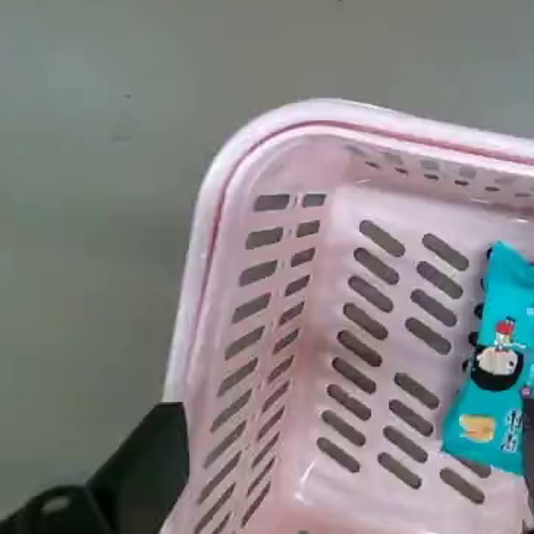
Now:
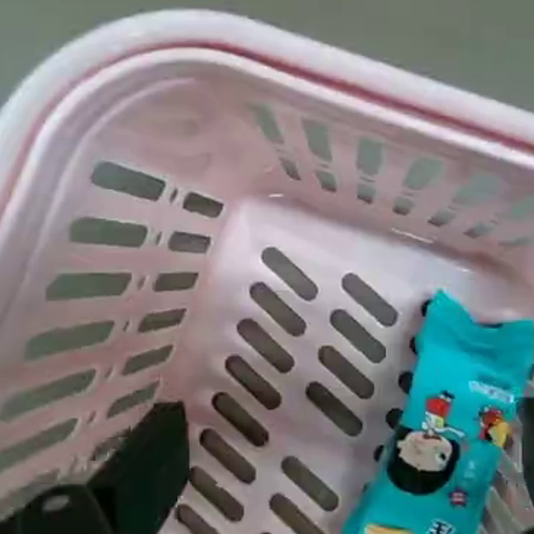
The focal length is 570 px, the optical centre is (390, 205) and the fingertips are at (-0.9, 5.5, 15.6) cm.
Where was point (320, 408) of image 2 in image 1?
[418, 336]
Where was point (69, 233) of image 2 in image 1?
[245, 245]
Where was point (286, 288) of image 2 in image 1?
[380, 249]
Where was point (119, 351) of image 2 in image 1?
[275, 311]
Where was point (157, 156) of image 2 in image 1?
[287, 181]
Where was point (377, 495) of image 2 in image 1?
[467, 394]
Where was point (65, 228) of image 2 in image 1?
[243, 242]
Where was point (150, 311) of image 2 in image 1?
[290, 281]
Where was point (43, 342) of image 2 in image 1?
[239, 312]
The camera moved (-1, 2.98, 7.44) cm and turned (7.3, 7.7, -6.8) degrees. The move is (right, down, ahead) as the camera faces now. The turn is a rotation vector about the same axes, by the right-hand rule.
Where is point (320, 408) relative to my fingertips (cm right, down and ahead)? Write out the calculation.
Same point in image 1: (418, 336)
Lens distortion: small
Corrected for the turn = (418, 336) rotated by (-7.3, -7.7, 6.8) degrees = (320, 414)
Disparity in y = 414 - 408 = 6 px, too small to triangulate
Depth ~ 27.2 cm
Right of the camera = (x - centre x) * depth / focal length = (320 - 390) * 27.2 / 570 = -3.3 cm
Down from the camera = (y - centre y) * depth / focal length = (408 - 205) * 27.2 / 570 = 9.7 cm
Offset = (right, down, depth) - fingertips = (-3.3, 9.7, 27.2) - (-0.9, 5.5, 15.6) = (-2.4, 4.2, 11.6) cm
Between the fingers? no
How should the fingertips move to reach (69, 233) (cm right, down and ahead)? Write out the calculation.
Same point in image 1: (245, 245)
Lens distortion: small
Corrected for the turn = (245, 245) rotated by (-7.3, -7.7, 6.8) degrees = (149, 299)
Disparity in x = 149 - 69 = 80 px
Pixels from centre = 149 - 390 = -241 px
Depth = (focal length * move right - pixels from centre * move ahead) / disparity = (570 * (-1) - (-241) * 7.44) / 80 = (-570 - (-1793.04)) / 80 = 1223.04 / 80 = 15.3 cm
Right of the camera ~ -8.8 cm
Down from the camera ~ 0.8 cm
Offset = (right, down, depth) - fingertips = (-8.8, 0.8, 15.3) - (-0.9, 5.5, 15.6) = (-7.9, -4.7, -0.3) cm
Between the fingers? no
